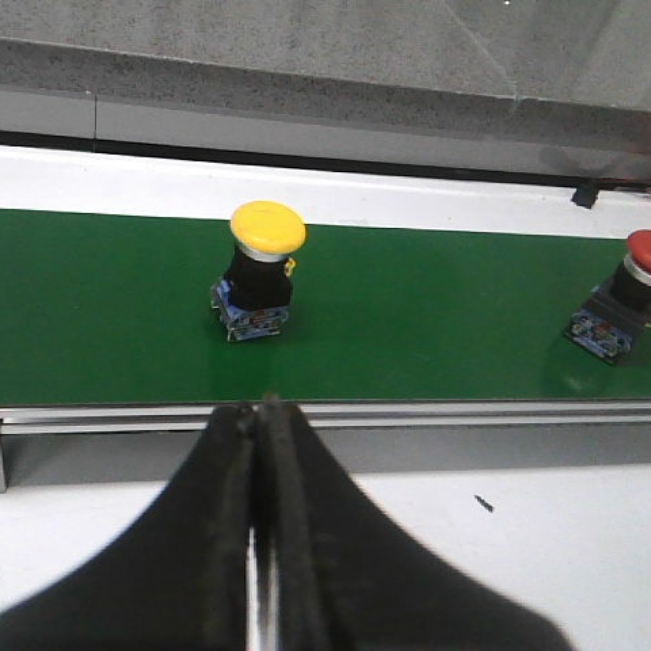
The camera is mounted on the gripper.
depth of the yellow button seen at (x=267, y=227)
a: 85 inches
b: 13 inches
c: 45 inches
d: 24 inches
b
